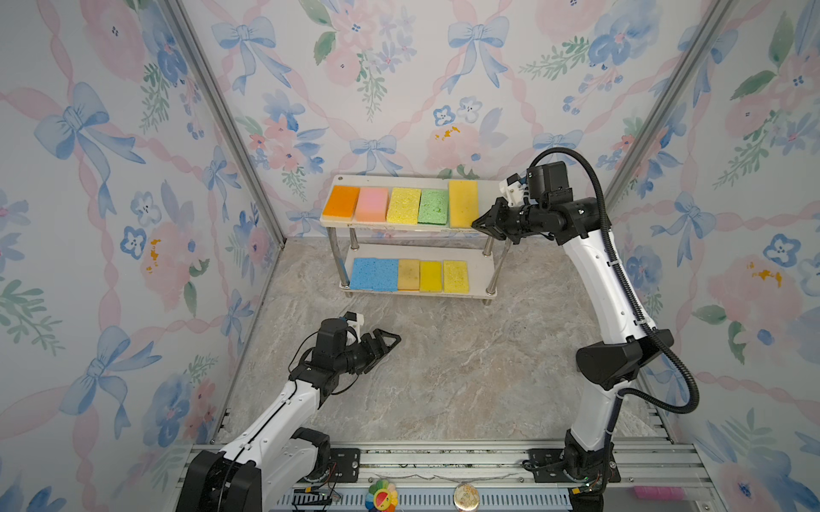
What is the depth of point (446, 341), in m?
0.966
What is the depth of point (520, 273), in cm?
113.5
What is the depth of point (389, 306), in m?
1.041
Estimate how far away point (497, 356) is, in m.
0.937
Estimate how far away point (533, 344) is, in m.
0.964
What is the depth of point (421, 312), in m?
1.029
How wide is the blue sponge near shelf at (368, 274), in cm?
11.7
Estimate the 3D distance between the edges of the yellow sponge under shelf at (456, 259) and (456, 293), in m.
0.126
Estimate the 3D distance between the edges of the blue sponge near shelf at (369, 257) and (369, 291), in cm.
12.0
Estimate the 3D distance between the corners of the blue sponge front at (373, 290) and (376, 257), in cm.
12.3
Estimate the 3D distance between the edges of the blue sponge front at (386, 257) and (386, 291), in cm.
12.3
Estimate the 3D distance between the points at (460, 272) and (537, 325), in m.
0.292
